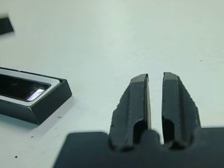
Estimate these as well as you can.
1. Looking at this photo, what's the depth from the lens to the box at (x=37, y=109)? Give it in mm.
201 mm
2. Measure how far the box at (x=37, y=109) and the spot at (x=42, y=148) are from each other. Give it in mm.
39 mm
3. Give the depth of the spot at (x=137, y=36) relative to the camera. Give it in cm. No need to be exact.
35 cm
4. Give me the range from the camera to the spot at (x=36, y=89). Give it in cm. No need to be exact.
22 cm
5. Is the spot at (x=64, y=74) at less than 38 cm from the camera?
yes
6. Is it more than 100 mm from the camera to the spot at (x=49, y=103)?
yes
